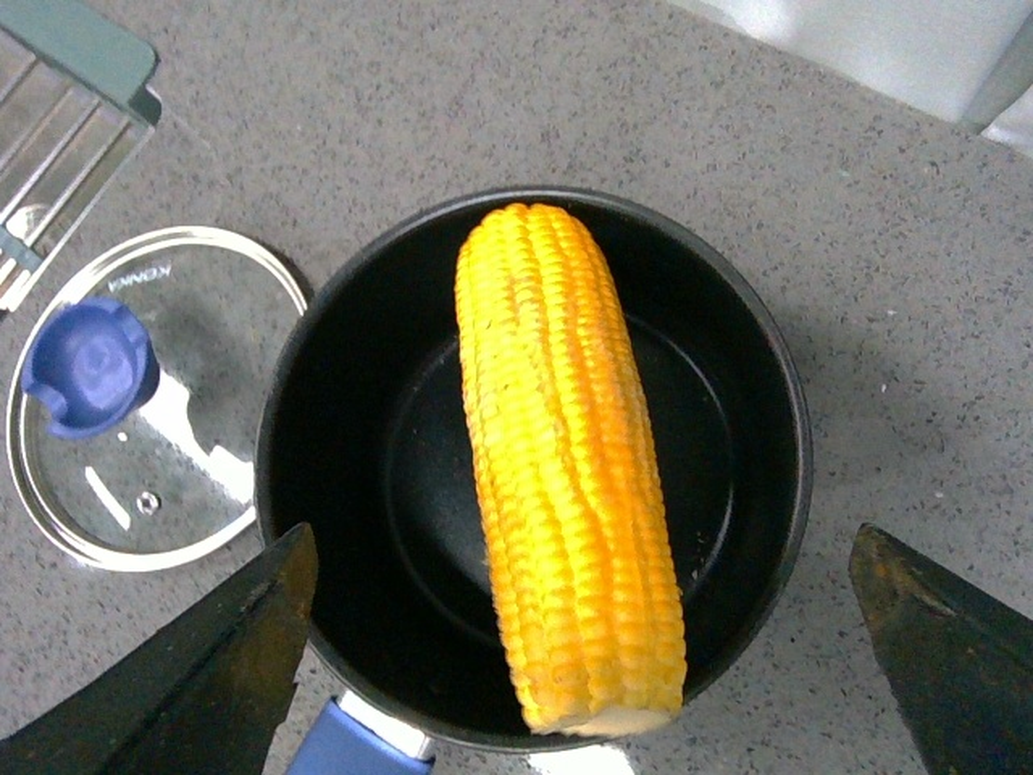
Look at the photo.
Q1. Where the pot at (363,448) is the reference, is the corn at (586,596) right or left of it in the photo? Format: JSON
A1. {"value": "right"}

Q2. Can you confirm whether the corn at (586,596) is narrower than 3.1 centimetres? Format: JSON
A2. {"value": false}

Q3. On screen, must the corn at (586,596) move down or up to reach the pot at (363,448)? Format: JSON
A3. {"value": "up"}

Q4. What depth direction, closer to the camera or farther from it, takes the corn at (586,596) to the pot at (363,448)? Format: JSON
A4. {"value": "farther"}

